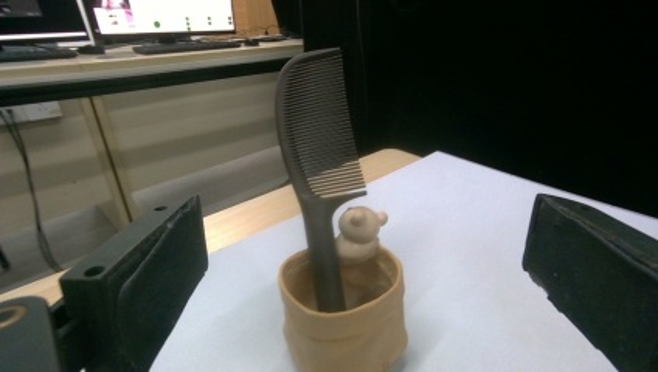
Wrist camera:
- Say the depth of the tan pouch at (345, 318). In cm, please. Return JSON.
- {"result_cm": 17.8}
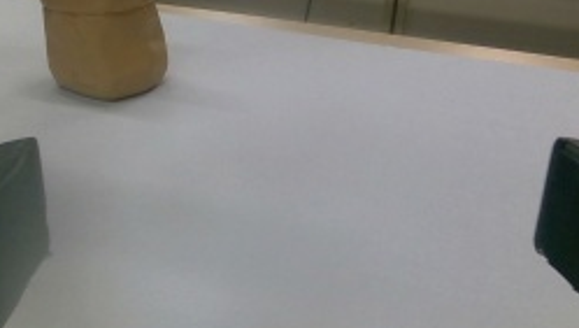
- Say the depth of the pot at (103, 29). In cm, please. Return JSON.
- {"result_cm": 30.5}
